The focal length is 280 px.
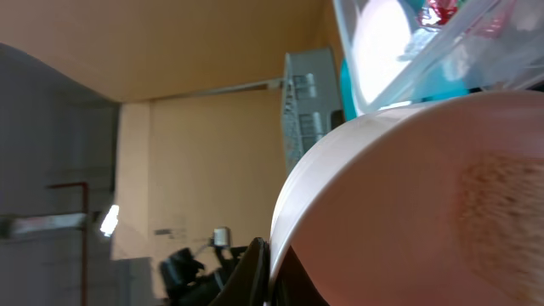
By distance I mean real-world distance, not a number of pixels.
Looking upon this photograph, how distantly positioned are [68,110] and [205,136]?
232.4 centimetres

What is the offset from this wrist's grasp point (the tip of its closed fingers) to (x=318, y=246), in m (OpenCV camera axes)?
(0.022, 0.009, 0.031)

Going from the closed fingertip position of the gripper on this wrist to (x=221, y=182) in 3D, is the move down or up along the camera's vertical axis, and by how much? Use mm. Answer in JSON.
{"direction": "down", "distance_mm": 83}

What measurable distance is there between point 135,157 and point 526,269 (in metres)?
1.152

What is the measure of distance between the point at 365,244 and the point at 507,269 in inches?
2.41

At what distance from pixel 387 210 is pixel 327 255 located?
0.036 m

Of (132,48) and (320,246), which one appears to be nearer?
(320,246)

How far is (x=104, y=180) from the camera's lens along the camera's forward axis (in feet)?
8.682

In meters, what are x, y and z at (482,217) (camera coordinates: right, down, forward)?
(0.099, 0.030, 0.127)

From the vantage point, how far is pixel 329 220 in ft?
0.408

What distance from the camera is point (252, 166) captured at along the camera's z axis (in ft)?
3.578

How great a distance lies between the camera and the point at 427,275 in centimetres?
13.6

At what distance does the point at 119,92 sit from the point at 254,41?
55.4 cm

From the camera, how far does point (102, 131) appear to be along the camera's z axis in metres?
2.701

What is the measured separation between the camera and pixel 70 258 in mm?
2475

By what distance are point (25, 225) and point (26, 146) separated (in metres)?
0.636

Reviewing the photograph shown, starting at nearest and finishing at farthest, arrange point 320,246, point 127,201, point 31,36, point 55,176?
point 320,246 < point 31,36 < point 127,201 < point 55,176

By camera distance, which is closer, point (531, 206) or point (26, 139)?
point (531, 206)

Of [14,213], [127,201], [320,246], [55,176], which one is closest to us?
[320,246]

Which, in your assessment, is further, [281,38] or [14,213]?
[14,213]

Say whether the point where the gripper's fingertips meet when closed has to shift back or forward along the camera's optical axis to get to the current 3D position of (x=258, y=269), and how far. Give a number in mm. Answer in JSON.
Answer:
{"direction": "back", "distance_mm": 25}

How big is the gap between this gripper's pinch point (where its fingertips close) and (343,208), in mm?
47

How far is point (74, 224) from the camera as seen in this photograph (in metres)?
2.489

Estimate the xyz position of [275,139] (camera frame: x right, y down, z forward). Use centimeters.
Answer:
(2.5, -4.8, 110.9)

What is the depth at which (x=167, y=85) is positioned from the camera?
3.203 ft

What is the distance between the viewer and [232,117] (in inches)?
43.98

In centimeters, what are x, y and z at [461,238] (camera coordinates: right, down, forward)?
(9.4, 4.2, 13.4)
